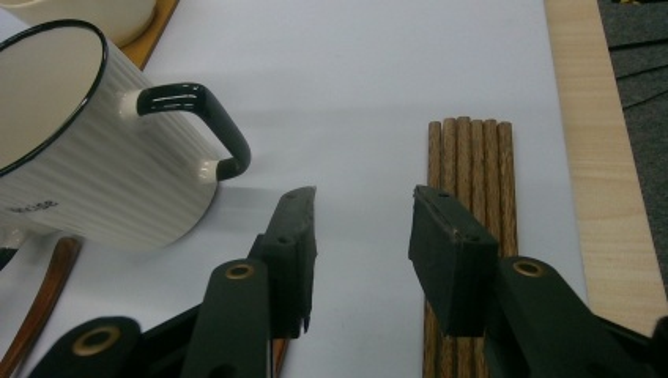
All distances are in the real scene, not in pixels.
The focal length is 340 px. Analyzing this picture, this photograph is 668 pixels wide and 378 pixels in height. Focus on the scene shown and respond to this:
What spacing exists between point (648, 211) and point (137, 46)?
963 mm

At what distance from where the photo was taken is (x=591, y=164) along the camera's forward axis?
0.187 meters

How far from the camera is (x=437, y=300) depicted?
0.082m

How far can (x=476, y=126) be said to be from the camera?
0.184 metres

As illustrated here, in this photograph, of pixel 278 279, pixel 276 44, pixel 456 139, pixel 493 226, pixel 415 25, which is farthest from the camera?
pixel 276 44

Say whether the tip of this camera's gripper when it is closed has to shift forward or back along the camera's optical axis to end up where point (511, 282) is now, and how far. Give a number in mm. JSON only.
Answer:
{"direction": "back", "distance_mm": 47}

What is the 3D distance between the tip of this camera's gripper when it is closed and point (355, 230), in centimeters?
7.1

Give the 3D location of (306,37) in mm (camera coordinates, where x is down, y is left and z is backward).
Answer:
(-116, 20, -257)

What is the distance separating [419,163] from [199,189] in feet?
0.410

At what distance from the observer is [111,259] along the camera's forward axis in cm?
21.2

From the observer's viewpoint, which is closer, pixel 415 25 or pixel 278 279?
pixel 278 279

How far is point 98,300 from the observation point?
20.2 centimetres

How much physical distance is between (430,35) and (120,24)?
246mm

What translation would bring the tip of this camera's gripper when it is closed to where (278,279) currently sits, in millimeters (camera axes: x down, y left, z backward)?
(11, 21, 37)

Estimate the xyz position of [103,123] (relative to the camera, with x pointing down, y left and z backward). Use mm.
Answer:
(-27, 91, -134)

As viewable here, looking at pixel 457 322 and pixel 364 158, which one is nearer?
pixel 457 322

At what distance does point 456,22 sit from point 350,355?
0.214 m

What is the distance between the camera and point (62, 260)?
21.4 centimetres

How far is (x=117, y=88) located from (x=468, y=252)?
0.472 feet

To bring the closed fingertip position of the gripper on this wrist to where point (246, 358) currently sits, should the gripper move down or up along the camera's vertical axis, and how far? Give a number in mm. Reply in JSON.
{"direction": "down", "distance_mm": 16}

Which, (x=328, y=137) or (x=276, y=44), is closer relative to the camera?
(x=328, y=137)

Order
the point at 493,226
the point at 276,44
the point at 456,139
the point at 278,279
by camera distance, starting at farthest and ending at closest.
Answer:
1. the point at 276,44
2. the point at 456,139
3. the point at 493,226
4. the point at 278,279

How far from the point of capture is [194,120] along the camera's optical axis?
0.811 ft

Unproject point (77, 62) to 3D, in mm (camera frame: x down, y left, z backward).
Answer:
(-66, 130, -173)

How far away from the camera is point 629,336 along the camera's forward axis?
0.060m

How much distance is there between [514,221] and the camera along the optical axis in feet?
0.524

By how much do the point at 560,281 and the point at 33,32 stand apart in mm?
228
